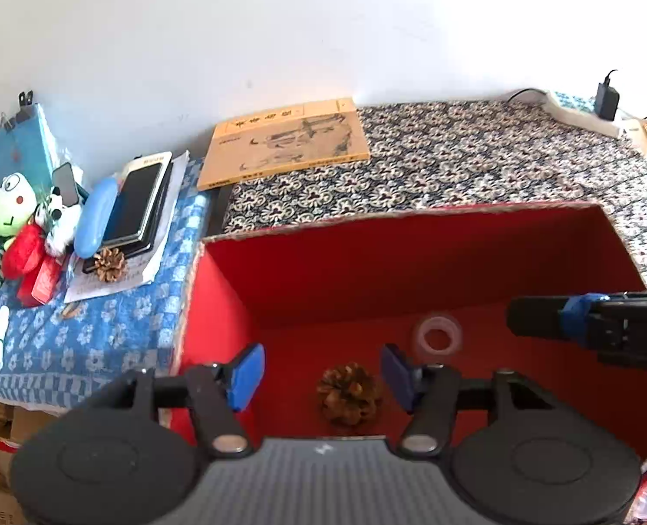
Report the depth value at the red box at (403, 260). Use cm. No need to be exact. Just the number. 21
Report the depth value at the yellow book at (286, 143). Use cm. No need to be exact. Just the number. 45
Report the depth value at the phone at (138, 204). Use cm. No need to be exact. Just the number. 43
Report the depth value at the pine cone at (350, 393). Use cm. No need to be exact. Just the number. 21
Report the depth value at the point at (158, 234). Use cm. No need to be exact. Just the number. 41
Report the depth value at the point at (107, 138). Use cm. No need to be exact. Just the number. 50
